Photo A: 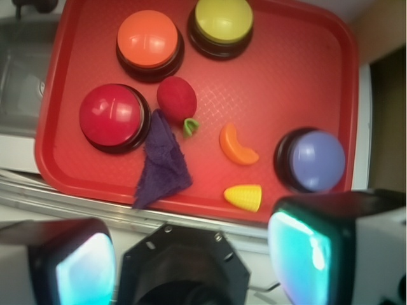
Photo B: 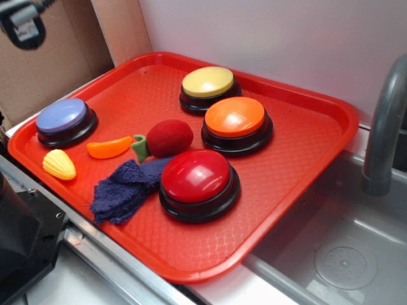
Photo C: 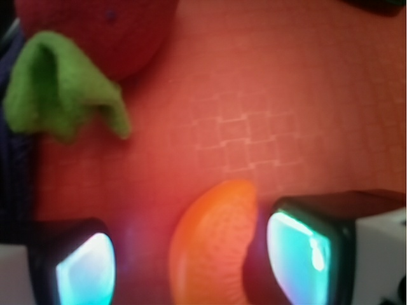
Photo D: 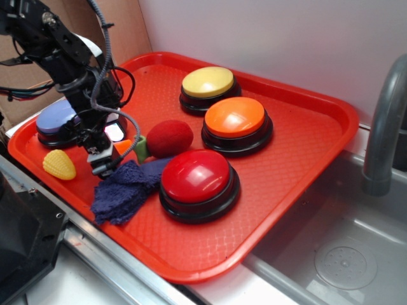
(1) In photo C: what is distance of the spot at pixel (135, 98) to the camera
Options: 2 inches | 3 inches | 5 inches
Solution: 3 inches
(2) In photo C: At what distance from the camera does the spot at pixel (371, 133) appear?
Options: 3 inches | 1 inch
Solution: 3 inches
